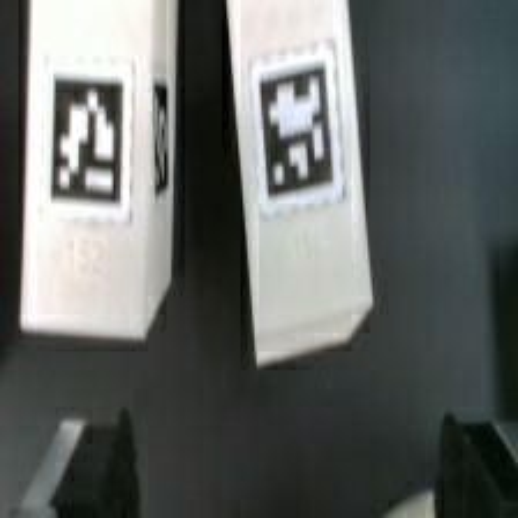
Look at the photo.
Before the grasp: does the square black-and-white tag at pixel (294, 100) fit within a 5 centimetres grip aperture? yes
